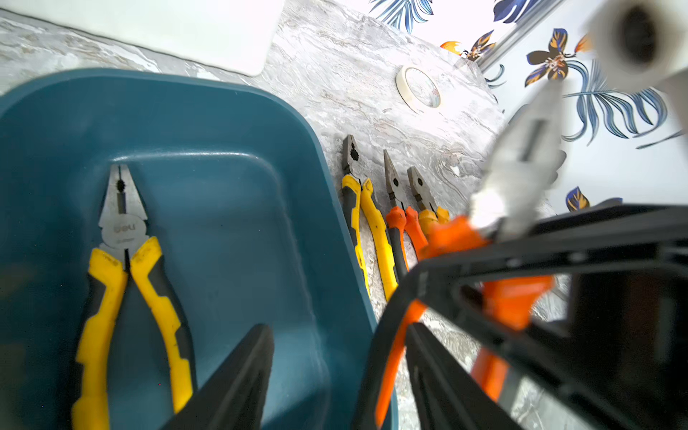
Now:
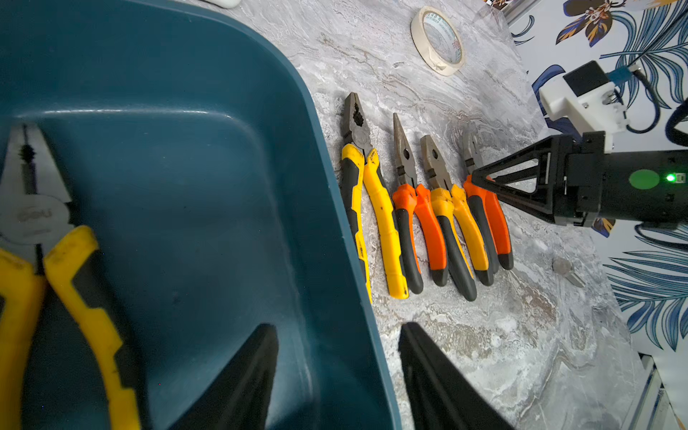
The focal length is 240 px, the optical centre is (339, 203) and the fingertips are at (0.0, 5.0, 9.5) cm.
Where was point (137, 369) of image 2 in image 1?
[189, 345]
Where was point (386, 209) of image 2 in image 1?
[380, 227]
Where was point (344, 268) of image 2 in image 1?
[349, 274]
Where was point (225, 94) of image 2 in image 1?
[253, 140]
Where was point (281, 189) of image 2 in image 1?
[295, 211]
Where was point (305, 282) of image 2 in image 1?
[315, 286]
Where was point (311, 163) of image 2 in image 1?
[319, 191]
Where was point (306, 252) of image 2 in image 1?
[316, 260]
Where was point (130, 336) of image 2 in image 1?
[185, 320]
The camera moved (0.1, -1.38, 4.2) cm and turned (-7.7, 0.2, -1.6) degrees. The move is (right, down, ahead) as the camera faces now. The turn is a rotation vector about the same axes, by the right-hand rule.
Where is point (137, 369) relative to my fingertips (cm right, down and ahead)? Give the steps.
In image 1: (189, 345)
Lens distortion: small
Corrected for the turn = (189, 345) rotated by (7.7, -0.2, 1.6) degrees = (194, 301)
Parallax in y = 301 − 369 = -68 px
Pixels from centre = 301 − 203 = 98 px
Depth = (focal length × move down − pixels from centre × move ahead) / parallax = (240 × (-1.38) − 98 × 4.2) / (-68) = (-331.2 − 411.6) / (-68) = -742.8 / (-68) = 10.9 cm
Right of the camera ≈ -9.2 cm
Down from the camera ≈ 7.1 cm
From the fingertips = (right, down, depth) − fingertips = (-9.2, 7.1, 10.9) − (0.0, 5.0, 9.5) = (-9.2, 2.1, 1.4) cm
Between the fingers? no
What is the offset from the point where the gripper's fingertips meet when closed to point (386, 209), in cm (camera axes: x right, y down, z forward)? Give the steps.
In image 1: (380, 227)
Lens distortion: small, but non-square pixels can throw off triangulation
Depth ≈ 21.0 cm
Right of the camera = (x − centre x) × depth / focal length = (386 − 339) × 21.0 / 240 = 4.1 cm
Down from the camera = (y − centre y) × depth / focal length = (209 − 203) × 21.0 / 240 = 0.5 cm
From the fingertips = (right, down, depth) − fingertips = (4.1, 0.5, 21.0) − (0.0, 5.0, 9.5) = (4.1, -4.5, 11.5) cm
Between the fingers? no
